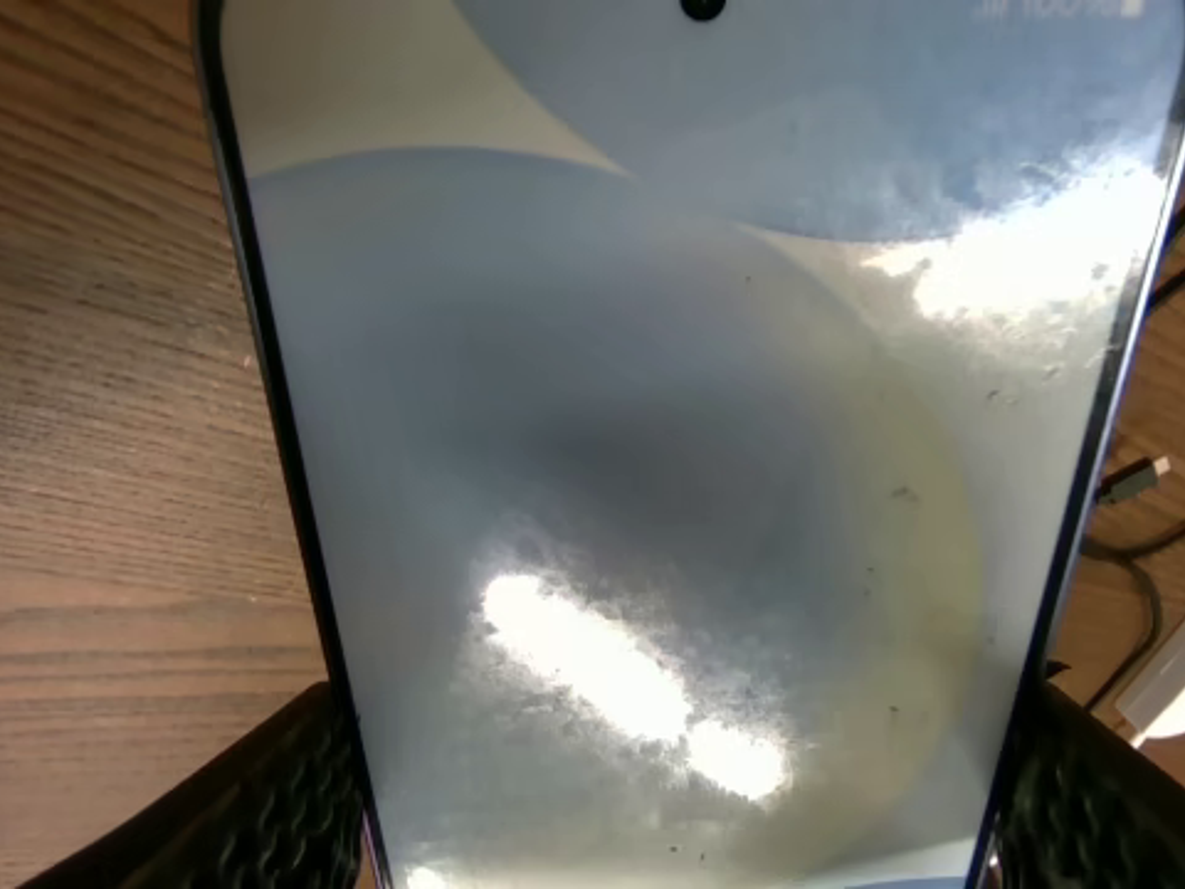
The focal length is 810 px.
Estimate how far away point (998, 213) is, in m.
0.067
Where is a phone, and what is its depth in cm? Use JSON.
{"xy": [699, 258], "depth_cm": 6.9}
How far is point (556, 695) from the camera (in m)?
0.087
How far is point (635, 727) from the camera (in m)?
0.089
